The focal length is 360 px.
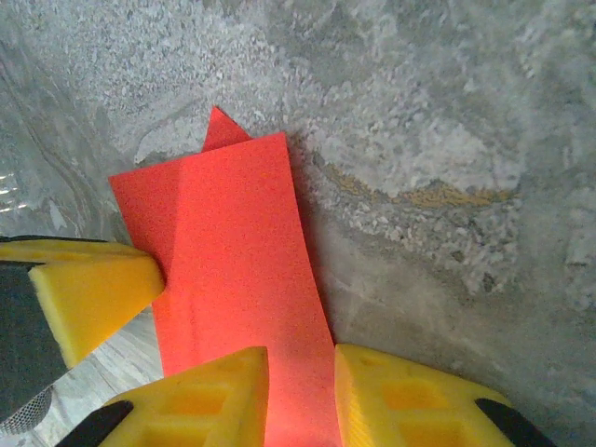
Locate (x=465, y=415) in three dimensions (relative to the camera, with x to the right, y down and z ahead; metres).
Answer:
(0.027, 0.031, 0.058)

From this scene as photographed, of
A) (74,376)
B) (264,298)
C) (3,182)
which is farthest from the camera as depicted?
(74,376)

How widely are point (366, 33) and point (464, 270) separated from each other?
47 mm

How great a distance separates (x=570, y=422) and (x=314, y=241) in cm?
5.8

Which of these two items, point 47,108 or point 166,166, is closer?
point 166,166

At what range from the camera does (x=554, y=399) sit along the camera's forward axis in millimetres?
63

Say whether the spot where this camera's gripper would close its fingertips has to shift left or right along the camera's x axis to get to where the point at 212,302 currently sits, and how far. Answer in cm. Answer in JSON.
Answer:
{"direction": "left", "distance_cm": 3.0}

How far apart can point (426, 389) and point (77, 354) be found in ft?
0.353

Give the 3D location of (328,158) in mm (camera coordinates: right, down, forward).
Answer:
(6, -14, 78)

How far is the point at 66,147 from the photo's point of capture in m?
0.167

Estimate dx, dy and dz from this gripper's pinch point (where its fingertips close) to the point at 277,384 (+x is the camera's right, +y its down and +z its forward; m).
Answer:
(-0.008, 0.014, 0.017)

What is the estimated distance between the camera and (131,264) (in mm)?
130

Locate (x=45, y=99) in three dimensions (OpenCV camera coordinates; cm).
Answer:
(-11.9, -5.8, 16.8)

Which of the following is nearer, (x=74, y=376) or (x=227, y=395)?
(x=227, y=395)

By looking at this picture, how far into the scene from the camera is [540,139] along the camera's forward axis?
0.053 m

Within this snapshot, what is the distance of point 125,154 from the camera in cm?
13.4

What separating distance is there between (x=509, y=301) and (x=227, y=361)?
2.28 inches

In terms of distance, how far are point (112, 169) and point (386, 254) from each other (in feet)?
0.389

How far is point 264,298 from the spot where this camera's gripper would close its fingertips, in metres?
0.020

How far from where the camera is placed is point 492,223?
6.1cm

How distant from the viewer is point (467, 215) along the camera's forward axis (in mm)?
63

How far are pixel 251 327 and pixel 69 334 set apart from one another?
59 millimetres

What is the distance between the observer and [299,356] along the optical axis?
0.101 meters

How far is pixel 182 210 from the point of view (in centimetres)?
11.6

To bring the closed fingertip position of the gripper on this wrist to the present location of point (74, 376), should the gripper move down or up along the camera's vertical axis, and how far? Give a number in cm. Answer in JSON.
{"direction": "down", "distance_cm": 8.9}

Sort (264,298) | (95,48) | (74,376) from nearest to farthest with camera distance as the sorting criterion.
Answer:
(264,298)
(95,48)
(74,376)

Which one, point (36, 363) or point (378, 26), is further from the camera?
point (36, 363)
